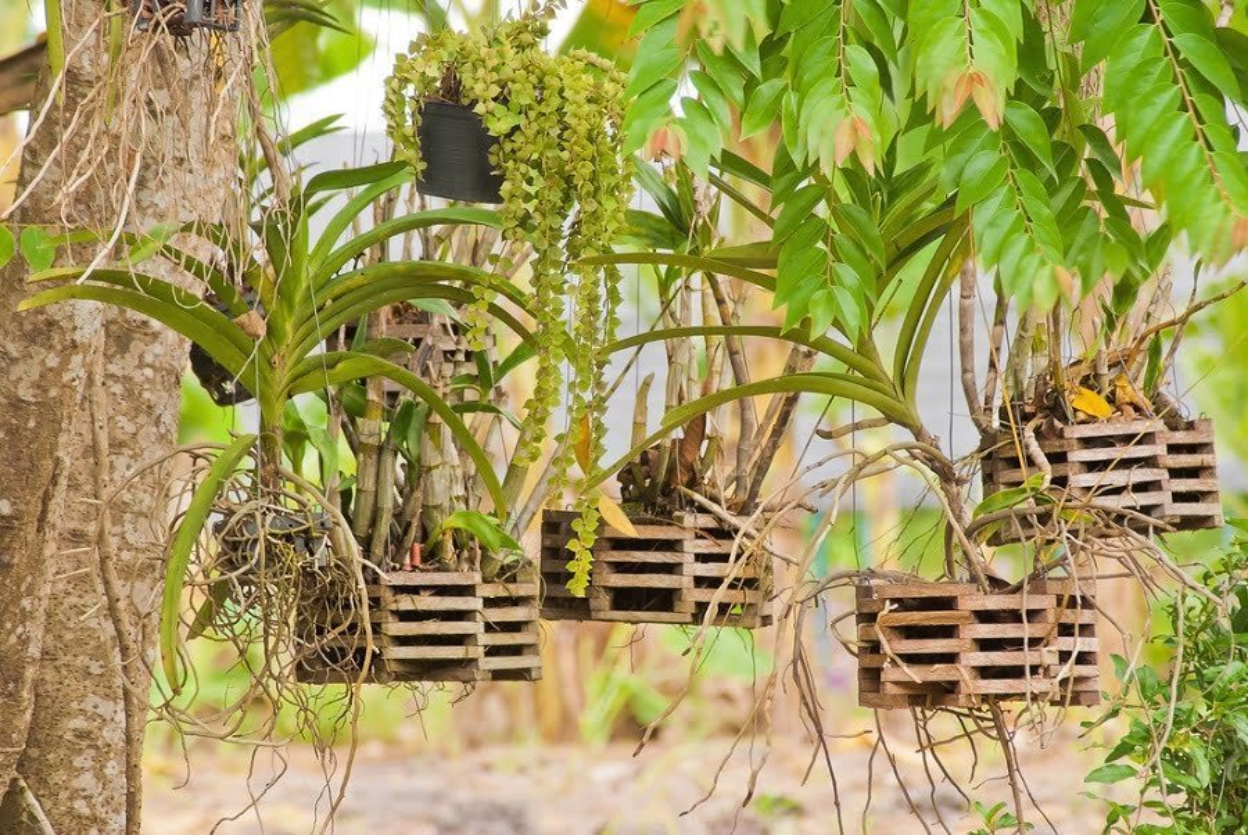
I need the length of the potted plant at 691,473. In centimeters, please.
49.0 cm

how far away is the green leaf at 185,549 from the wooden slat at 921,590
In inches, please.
29.0 in

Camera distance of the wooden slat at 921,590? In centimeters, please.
199.1 cm

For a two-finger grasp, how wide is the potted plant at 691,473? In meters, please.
0.260 m

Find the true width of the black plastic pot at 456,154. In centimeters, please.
11.8 cm

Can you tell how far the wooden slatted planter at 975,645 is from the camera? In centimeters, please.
198.9 cm

